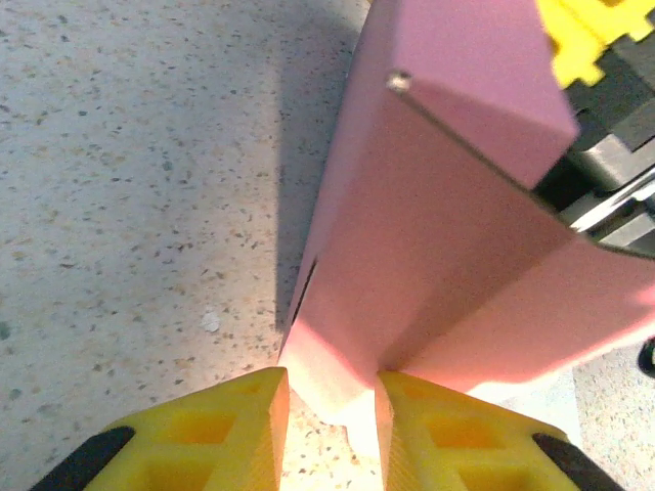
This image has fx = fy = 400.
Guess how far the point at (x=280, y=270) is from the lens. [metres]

~0.179 m

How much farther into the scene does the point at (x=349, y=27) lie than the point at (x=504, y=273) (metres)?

~0.231 m

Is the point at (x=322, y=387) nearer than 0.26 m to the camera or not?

Yes

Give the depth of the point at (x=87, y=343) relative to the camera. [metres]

~0.132 m

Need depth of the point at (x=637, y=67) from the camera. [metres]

~0.083 m

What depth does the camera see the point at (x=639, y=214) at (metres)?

~0.098 m

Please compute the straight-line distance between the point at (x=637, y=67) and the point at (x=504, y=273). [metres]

~0.061 m

